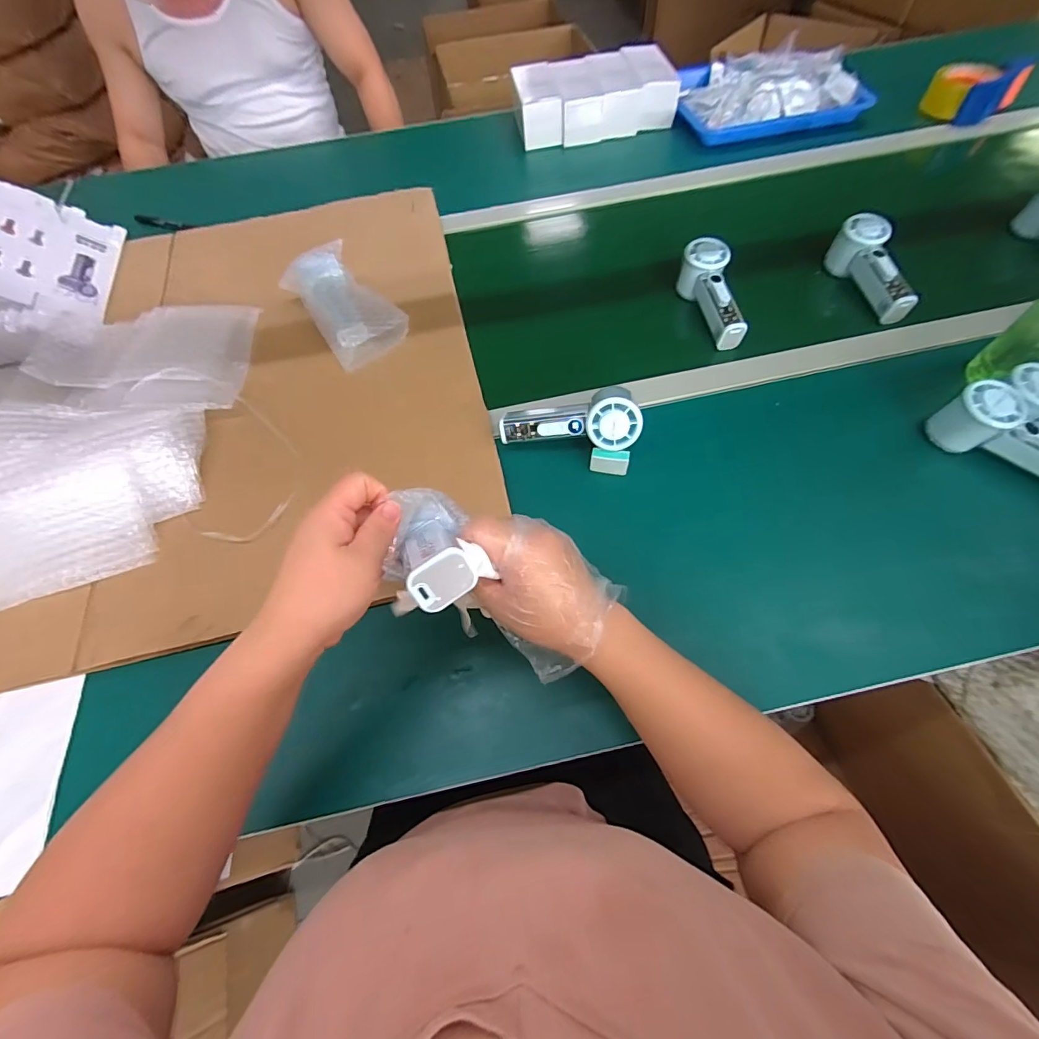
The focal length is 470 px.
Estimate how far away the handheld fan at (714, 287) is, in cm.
61.2
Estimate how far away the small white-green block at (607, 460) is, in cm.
51.3
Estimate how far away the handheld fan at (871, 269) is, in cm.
62.3
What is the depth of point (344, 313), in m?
0.626
